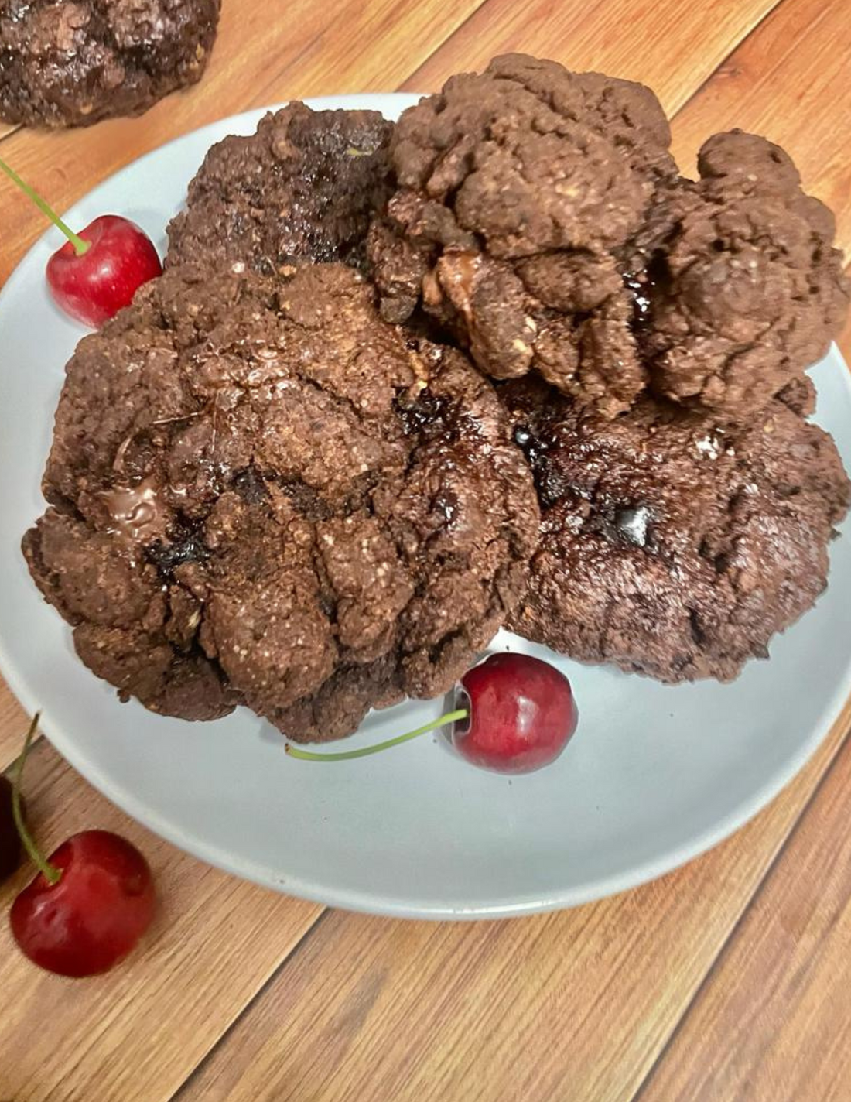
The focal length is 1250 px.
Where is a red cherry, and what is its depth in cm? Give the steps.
Location: (495, 717)
Edge pixels: (288, 753), (575, 699)
Apparent span = √((575 - 288)² + (753 - 699)²) = 292 px
Physical span ≈ 5.5 cm
Depth = focal length · physical span / apparent span = 1250 · 5.5 / 292 = 23.5 cm
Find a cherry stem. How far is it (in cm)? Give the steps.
Location: (377, 745)
Edge pixels: (291, 756), (467, 716)
Apparent span = √((467 - 291)² + (756 - 716)²) = 180 px
Physical span ≈ 3.3 cm
Depth = focal length · physical span / apparent span = 1250 · 3.3 / 180 = 22.9 cm
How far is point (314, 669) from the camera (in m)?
0.204
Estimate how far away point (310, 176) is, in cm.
22.8
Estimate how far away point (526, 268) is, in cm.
20.3
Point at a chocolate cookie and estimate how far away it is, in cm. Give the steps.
Location: (280, 503)
Edge pixels: (55, 441), (523, 569)
Apparent span = √((523 - 55)² + (569 - 441)²) = 485 px
Physical span ≈ 8.0 cm
Depth = focal length · physical span / apparent span = 1250 · 8.0 / 485 = 20.6 cm
